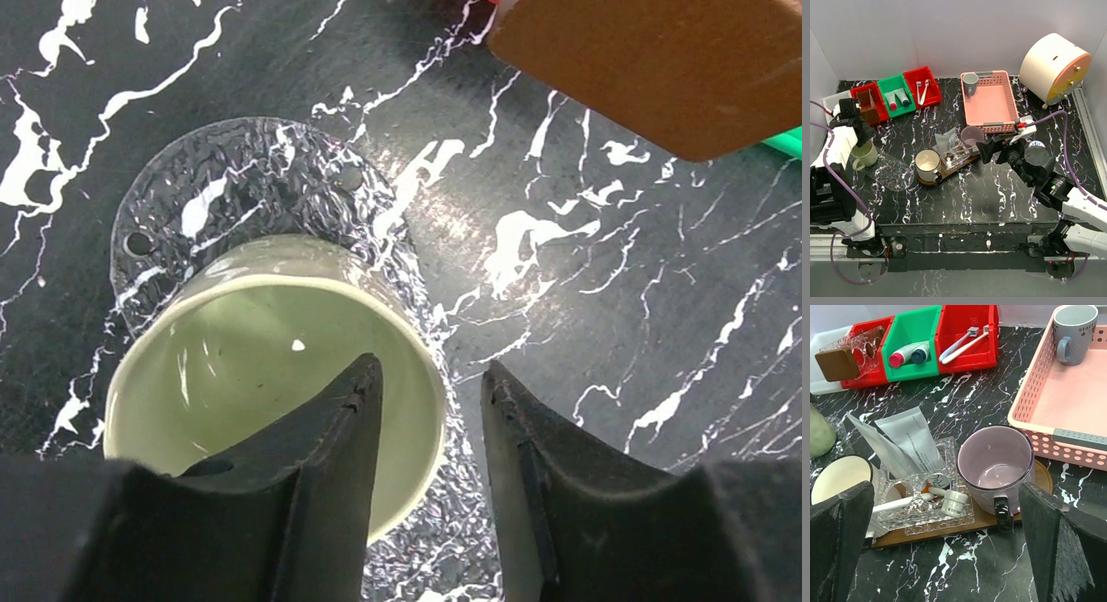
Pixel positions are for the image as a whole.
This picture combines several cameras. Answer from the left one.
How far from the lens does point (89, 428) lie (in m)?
0.23

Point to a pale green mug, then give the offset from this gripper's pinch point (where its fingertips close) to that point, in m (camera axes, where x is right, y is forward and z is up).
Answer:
(241, 364), offset (-0.070, 0.068, -0.006)

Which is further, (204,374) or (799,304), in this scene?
(799,304)

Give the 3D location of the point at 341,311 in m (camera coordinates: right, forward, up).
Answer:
(-0.024, 0.221, -0.004)

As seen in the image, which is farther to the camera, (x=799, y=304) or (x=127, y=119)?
(x=799, y=304)

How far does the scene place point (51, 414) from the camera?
226 mm

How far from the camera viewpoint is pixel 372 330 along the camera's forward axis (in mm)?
220

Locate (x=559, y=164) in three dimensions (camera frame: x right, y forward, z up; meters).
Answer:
(0.069, 0.231, 0.059)

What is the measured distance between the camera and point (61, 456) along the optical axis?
9.08 inches

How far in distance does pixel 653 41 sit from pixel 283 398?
0.17m

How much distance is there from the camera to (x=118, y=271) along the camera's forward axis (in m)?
0.21

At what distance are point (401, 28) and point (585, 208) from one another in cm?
10.8

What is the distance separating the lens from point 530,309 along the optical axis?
24.7 centimetres

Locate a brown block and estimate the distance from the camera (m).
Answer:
(694, 63), 0.122 m

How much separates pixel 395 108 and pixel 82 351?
157 millimetres

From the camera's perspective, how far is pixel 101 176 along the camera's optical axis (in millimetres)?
205

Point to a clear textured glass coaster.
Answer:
(241,189)

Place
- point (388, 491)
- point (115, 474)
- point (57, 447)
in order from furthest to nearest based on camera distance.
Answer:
point (57, 447) → point (388, 491) → point (115, 474)

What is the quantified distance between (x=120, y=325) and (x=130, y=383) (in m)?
0.09

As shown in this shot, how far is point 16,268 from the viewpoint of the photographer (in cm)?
20.9
